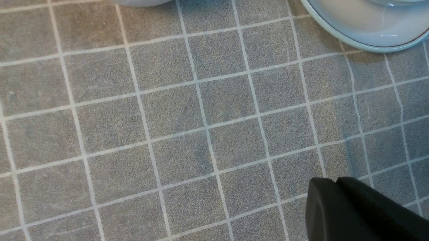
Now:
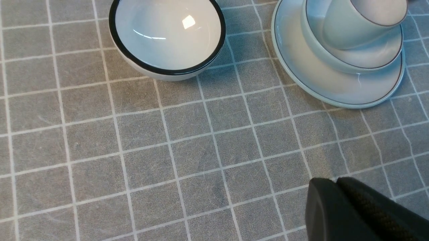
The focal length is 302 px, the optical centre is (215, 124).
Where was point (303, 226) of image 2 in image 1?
[301, 195]
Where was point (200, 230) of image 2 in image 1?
[178, 202]
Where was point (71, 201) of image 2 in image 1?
[9, 169]
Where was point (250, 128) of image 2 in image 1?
[246, 75]
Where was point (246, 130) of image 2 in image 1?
[240, 78]
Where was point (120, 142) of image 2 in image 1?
[70, 92]
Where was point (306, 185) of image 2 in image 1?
[309, 147]
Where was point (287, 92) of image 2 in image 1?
[296, 27]
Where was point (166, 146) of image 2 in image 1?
[134, 97]
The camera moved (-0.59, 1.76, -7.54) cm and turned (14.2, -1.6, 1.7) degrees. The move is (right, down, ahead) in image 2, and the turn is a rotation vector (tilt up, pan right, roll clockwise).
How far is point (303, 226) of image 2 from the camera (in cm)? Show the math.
In image 1: (301, 195)
Lens distortion: small
With the camera's turn undone = (301, 195) rotated by (-14.2, 1.6, -1.7) degrees = (322, 279)
Parallax in y = 279 − 226 = 53 px
Pixels from centre = 279 − 124 = 155 px
Depth = (focal length × move down − pixels from centre × move ahead) / parallax = (302 × 1.76 − 155 × (-7.54)) / 53 = (531.52 − (-1168.7)) / 53 = 1700.22 / 53 = 32.1 cm
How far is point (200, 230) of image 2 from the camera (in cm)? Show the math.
In image 1: (178, 202)
Lens distortion: small
With the camera's turn undone = (178, 202) rotated by (-14.2, 1.6, -1.7) degrees = (187, 290)
Parallax in y = 290 − 230 = 60 px
Pixels from centre = 290 − 124 = 166 px
Depth = (focal length × move down − pixels from centre × move ahead) / parallax = (302 × 1.76 − 166 × (-7.54)) / 60 = (531.52 − (-1251.64)) / 60 = 1783.16 / 60 = 29.7 cm
